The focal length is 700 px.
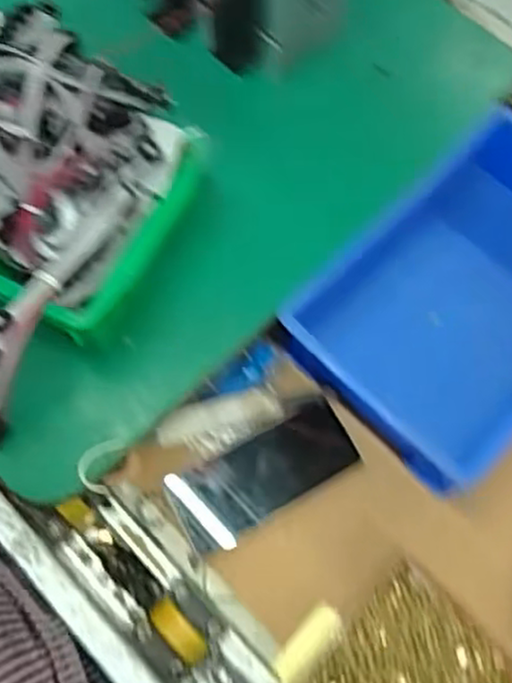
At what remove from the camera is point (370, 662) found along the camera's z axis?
0.526m

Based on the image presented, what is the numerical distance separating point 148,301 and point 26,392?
114mm

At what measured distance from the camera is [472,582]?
0.564m

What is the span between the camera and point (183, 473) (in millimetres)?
598

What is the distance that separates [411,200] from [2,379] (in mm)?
384

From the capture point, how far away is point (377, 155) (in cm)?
64.1

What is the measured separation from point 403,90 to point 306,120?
9.9 centimetres

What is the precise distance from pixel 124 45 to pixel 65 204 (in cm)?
21.6

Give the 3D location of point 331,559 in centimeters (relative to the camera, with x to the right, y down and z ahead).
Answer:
(6.1, 17.3, 56.7)

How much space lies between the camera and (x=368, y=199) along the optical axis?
0.635m

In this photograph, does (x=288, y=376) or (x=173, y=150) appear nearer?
(x=173, y=150)

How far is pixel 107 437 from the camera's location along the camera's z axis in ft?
1.720

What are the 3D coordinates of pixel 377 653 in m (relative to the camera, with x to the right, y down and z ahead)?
(0.091, 0.230, 0.528)

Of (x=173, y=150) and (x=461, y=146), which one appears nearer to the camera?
(x=173, y=150)

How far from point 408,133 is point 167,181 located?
0.806 feet

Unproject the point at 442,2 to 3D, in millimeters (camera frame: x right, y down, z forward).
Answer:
(188, -343, 678)

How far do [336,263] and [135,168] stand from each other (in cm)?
19.7

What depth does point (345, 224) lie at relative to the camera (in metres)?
0.631

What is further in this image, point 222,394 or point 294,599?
point 222,394

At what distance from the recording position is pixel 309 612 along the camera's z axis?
0.556 metres

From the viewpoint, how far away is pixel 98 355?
552mm
